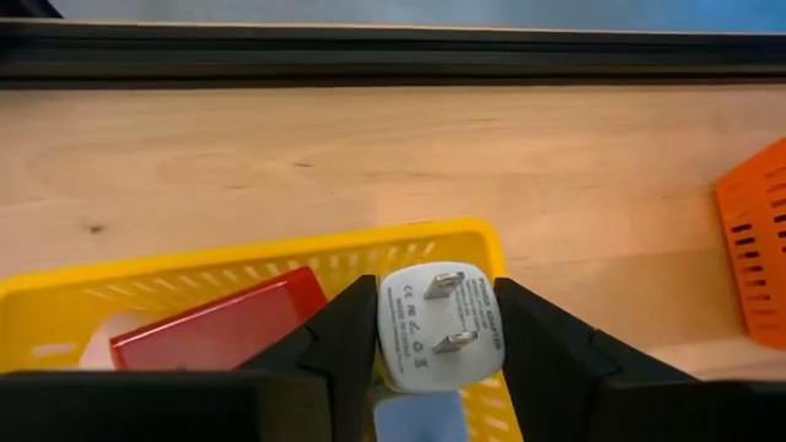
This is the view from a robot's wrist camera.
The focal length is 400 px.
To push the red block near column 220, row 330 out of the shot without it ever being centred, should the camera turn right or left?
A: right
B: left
A: right
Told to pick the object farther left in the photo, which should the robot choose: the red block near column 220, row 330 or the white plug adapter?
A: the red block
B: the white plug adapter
A: the red block
